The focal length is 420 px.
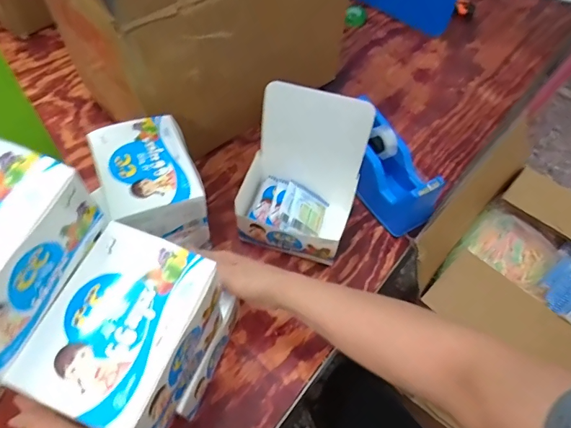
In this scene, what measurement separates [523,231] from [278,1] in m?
0.608

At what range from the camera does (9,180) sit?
0.954 feet

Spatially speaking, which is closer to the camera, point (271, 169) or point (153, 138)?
point (153, 138)

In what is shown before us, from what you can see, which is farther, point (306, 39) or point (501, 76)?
point (501, 76)

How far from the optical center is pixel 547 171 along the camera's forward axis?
1.671 metres

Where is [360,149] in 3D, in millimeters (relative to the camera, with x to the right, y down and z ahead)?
(96, -83, 537)

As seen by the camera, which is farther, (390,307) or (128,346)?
(390,307)

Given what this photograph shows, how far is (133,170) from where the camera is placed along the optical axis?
1.589 ft

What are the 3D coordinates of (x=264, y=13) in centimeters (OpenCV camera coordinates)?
(-3.8, -37.4, 77.4)

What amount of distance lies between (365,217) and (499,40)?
0.734 meters

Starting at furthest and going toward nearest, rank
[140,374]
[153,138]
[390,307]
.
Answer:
1. [153,138]
2. [390,307]
3. [140,374]

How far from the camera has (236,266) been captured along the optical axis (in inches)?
17.71

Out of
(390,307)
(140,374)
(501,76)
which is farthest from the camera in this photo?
(501,76)

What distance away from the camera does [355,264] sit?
0.604 meters

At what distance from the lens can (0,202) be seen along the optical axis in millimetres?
284

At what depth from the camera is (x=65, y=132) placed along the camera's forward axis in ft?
2.336

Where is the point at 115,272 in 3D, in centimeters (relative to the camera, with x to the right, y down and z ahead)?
(-13.8, 4.8, 33.8)

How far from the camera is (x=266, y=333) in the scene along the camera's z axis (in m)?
0.540

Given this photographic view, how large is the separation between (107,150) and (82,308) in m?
0.236

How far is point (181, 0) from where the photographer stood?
0.475 meters

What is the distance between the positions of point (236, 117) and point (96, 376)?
62.4 centimetres

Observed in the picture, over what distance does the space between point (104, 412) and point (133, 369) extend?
0.105 feet

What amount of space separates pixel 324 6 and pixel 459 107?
1.055 feet
